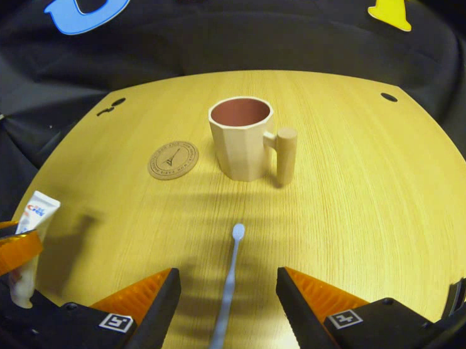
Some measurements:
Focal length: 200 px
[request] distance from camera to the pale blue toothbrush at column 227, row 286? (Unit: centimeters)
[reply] It's about 19.6 cm away.
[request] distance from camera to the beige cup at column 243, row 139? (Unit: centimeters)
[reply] It's about 21.5 cm away.
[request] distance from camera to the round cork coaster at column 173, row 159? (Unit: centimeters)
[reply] It's about 32.9 cm away.
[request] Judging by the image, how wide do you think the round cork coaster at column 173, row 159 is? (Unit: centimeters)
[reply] 9.0 cm, roughly.
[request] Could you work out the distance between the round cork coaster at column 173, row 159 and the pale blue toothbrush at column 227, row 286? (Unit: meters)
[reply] Close to 0.236 m.
